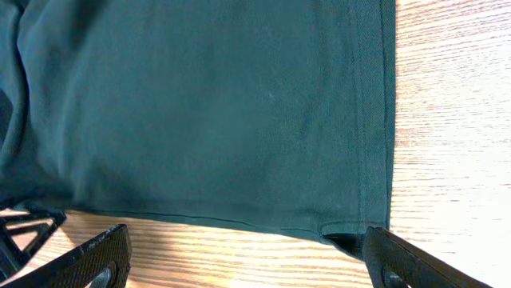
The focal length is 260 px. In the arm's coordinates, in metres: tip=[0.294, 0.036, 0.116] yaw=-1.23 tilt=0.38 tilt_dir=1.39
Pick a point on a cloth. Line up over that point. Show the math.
Cloth: at (197, 112)
Going straight down, the gripper lands at: (305, 150)
Error right in the picture ≈ -0.102 m
Error up in the picture ≈ 0.027 m
Picture right, in the arm's axes = (cos(yaw), sin(yaw)) = (cos(-1.23), sin(-1.23)) = (0.334, -0.942)
Picture up, in the arm's axes = (-sin(yaw), cos(yaw)) = (0.942, 0.334)
Move = error right × picture right + error up × picture up = -0.102 × (0.334, -0.942) + 0.027 × (0.942, 0.334) = (-0.009, 0.105) m
Goal = tip + move = (0.294, 0.036) + (-0.009, 0.105) = (0.285, 0.141) m
Length of the move = √((-0.009)² + 0.105²) = 0.105 m
Lined up before moving (within 0.02 m)? 0.105 ≥ 0.02, so no
